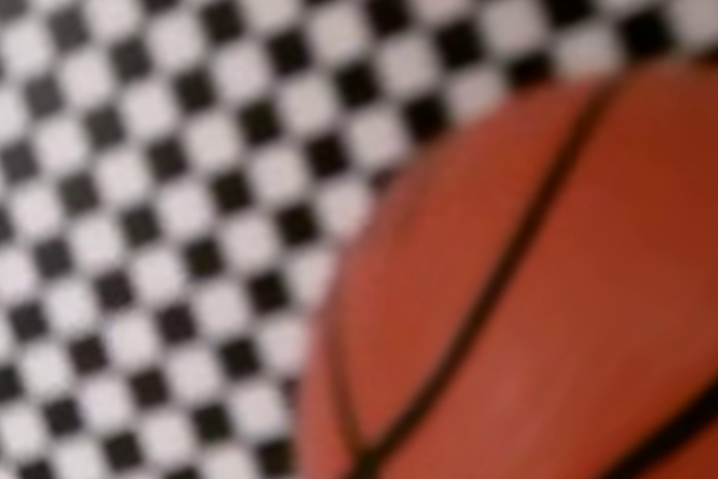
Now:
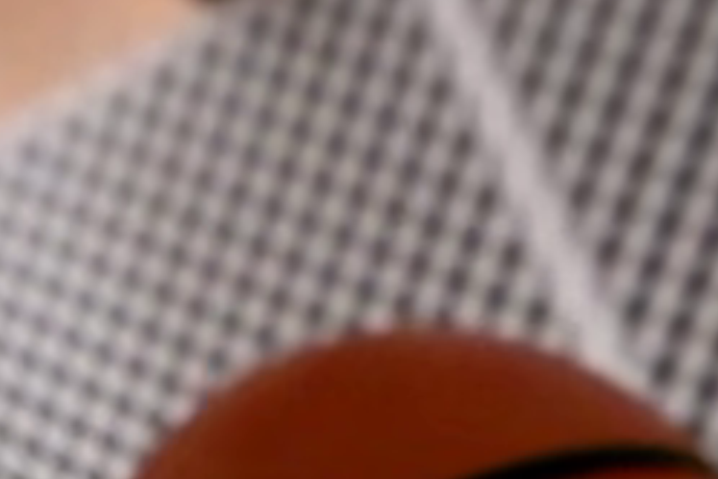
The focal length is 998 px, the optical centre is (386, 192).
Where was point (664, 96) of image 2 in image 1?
out of view
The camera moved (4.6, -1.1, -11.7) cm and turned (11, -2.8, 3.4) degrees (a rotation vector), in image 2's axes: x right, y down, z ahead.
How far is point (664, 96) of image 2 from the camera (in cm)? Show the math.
Match in image 1: out of view, so can't triangulate
Depth ≈ 21.6 cm
